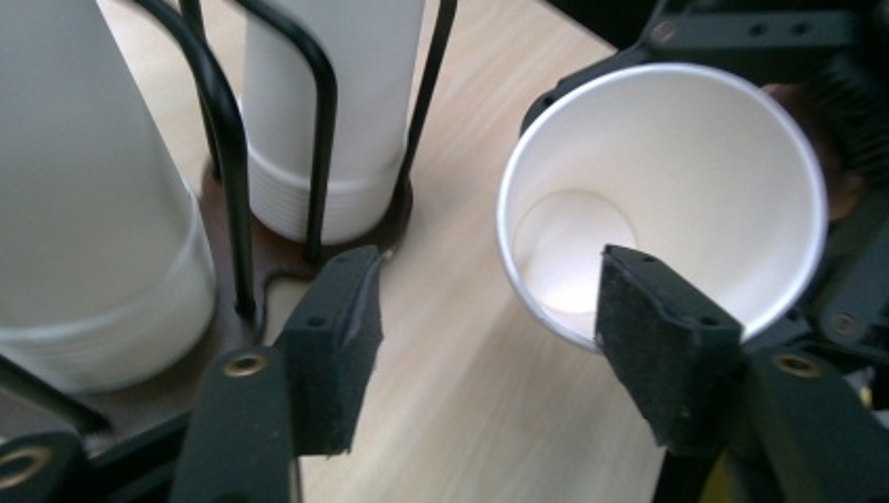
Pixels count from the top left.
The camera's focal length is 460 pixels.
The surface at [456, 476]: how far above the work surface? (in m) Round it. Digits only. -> 0.00
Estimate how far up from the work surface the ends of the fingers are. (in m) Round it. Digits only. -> 0.12
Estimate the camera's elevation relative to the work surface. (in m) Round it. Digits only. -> 0.21
